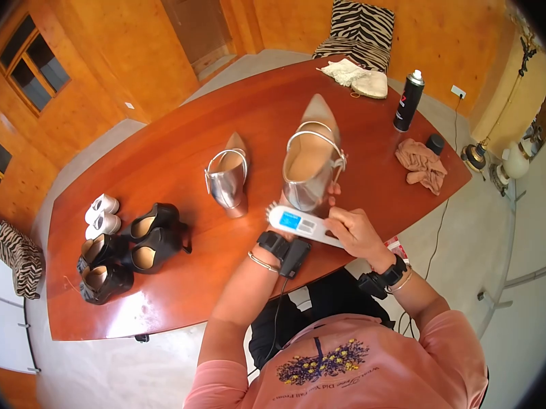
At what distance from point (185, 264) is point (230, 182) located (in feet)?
0.708

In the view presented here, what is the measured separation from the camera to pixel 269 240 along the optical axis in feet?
1.172

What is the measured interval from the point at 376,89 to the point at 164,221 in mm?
718

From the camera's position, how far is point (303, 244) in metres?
0.348

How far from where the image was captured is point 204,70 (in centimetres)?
216.2

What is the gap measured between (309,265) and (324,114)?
30.4cm

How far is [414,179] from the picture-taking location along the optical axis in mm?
422

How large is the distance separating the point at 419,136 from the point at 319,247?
45.1 cm

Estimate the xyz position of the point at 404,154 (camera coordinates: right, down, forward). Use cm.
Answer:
(33.1, -12.5, 43.9)

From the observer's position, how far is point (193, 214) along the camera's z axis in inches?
18.62

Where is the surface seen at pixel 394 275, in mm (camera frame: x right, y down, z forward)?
(219, 126, 316)

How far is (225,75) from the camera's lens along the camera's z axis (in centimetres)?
225.0

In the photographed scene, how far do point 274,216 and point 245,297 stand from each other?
15.1cm

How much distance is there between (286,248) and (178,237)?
0.677 ft

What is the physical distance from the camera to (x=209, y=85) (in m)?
2.159

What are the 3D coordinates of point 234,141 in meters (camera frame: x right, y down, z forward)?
(-0.099, -0.166, 0.526)

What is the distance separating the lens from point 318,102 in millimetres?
364

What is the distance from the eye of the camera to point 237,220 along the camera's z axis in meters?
0.453
